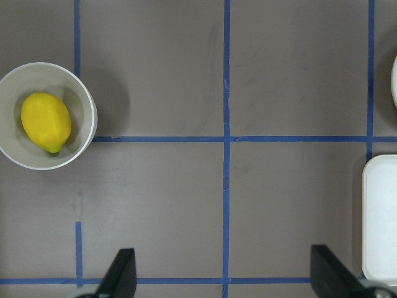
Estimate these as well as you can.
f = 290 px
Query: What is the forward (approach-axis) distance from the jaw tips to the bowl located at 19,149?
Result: 27.0 cm
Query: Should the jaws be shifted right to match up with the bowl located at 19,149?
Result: no
